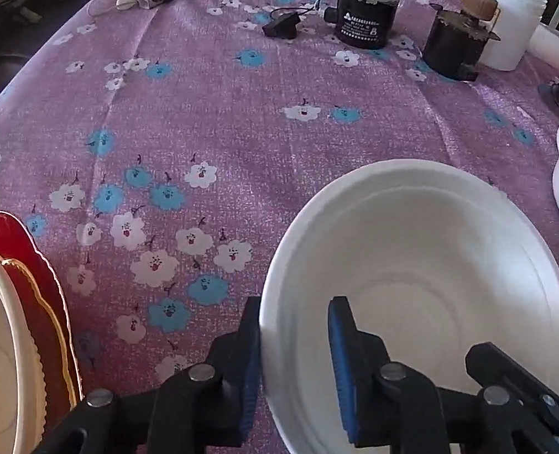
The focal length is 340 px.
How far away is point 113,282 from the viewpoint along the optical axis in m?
0.17

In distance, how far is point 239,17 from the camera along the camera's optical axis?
12.54 inches

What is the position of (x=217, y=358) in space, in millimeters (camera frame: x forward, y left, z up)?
(87, 17, -36)

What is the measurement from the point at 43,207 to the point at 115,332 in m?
0.10

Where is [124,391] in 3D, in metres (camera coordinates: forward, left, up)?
(0.145, 0.079, -0.084)

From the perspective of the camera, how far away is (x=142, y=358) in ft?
0.51

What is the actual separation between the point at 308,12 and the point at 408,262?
1.028 feet

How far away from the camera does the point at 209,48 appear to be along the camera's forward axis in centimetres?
28.4

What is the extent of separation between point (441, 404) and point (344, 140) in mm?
192

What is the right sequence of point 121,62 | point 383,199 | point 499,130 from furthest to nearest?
1. point 121,62
2. point 499,130
3. point 383,199

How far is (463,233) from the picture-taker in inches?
5.99

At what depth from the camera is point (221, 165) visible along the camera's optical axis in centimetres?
21.4

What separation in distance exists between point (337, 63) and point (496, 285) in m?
0.23

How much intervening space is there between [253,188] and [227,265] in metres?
0.05

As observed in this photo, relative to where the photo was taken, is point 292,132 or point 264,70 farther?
point 264,70

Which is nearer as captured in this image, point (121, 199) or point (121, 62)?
point (121, 199)

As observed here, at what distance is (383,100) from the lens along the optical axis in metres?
0.26

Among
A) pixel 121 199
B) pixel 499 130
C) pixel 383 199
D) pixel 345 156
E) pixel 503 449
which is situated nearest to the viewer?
pixel 503 449

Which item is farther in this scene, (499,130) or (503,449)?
(499,130)

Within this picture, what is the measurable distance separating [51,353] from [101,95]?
21.3cm

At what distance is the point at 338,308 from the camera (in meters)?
0.11

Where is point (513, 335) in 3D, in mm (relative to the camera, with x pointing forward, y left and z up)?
(139, -120, -58)

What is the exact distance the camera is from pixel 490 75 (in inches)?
11.47
